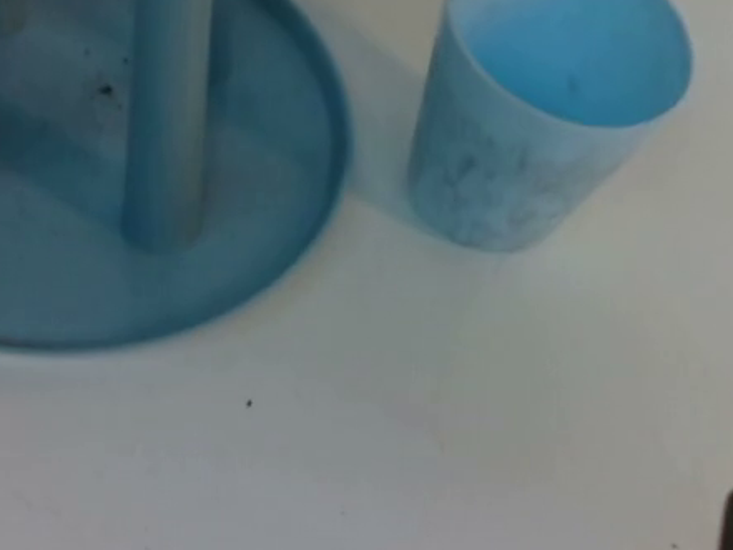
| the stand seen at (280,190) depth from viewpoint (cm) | 34.4 |
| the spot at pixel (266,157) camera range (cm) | 35.0 |
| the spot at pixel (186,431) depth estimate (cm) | 29.6 |
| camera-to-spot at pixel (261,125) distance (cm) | 35.8 |
